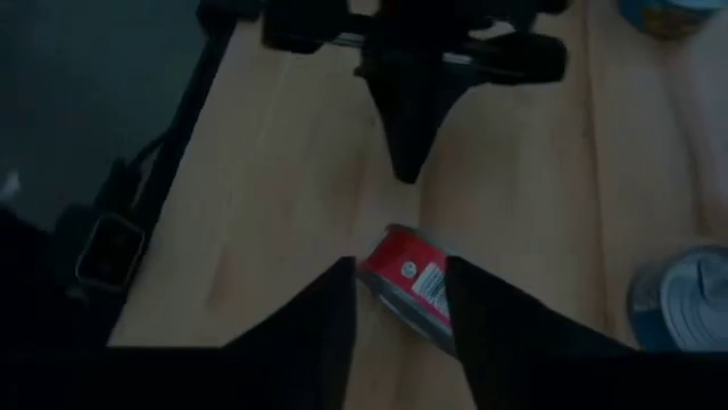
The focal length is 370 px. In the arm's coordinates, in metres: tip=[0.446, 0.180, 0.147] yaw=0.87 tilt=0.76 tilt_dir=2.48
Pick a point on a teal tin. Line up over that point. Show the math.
Teal tin: pixel (668, 18)
Where the gripper would land: (389, 321)
Error right in the picture ≈ 0.260 m
Error up in the picture ≈ 0.264 m
Picture right, in the arm's axes = (cos(yaw), sin(yaw)) = (cos(0.87), sin(0.87)) = (0.645, 0.764)
Picture up, in the arm's axes = (-sin(yaw), cos(yaw)) = (-0.764, 0.645)
Move = error right · picture right + error up · picture up = 0.260 · (0.645, 0.764) + 0.264 · (-0.764, 0.645) = (-0.034, 0.369) m
Goal = tip + move = (0.446, 0.180) + (-0.034, 0.369) = (0.412, 0.549) m
Length of the move = √((-0.034)² + 0.369²) = 0.371 m
Lined up before moving (within 0.02 m)? 0.371 ≥ 0.02, so no
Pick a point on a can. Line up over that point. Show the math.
Can: pixel (678, 290)
Where the gripper would land: (389, 321)
Error right in the picture ≈ 0.179 m
Error up in the picture ≈ 0.015 m
Picture right, in the arm's axes = (cos(yaw), sin(yaw)) = (cos(0.87), sin(0.87)) = (0.645, 0.764)
Picture up, in the arm's axes = (-sin(yaw), cos(yaw)) = (-0.764, 0.645)
Move = error right · picture right + error up · picture up = 0.179 · (0.645, 0.764) + 0.015 · (-0.764, 0.645) = (0.104, 0.146) m
Goal = tip + move = (0.446, 0.180) + (0.104, 0.146) = (0.550, 0.326) m
Length of the move = √(0.104² + 0.146²) = 0.179 m
Lined up before moving (within 0.02 m)? 0.179 ≥ 0.02, so no
